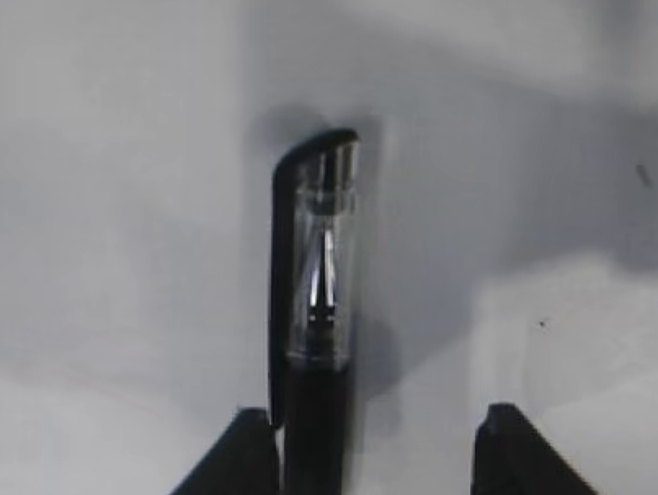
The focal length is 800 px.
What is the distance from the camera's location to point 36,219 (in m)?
0.13

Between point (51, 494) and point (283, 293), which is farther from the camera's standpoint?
point (51, 494)

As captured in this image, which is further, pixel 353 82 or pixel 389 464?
pixel 389 464

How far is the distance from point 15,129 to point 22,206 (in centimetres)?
1.2

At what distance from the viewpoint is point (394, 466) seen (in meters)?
0.14

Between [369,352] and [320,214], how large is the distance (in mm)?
27

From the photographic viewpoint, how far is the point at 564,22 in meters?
0.11

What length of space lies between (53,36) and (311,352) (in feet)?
0.20

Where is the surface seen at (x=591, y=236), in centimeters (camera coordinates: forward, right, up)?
(12.3, 4.1, 0.2)

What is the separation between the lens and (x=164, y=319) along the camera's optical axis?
0.14m

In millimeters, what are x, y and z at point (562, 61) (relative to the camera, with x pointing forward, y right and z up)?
(116, 34, 27)

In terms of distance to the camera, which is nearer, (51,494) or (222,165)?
(222,165)

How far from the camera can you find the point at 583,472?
0.14 m

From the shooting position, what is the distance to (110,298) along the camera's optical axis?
13.5 cm

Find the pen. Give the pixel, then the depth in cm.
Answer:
(317, 327), 12.6 cm

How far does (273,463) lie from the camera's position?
0.11m

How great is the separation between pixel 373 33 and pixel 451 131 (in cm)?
1.8

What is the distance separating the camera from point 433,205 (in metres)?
0.12
